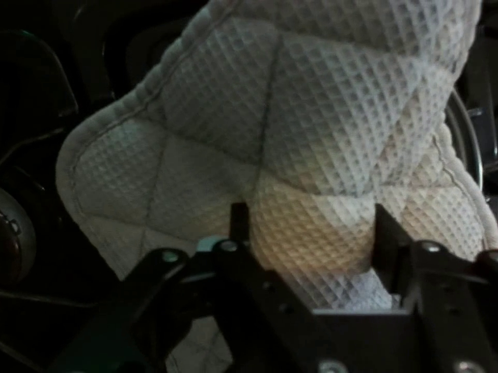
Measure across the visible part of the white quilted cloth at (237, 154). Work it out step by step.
Physical size: about 17.2 cm
Opposite edges: (59, 154), (454, 154)
Size in the image = 454 - 59 = 395 px
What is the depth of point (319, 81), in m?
0.123
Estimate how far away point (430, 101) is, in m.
0.133
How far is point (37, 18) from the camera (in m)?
0.228
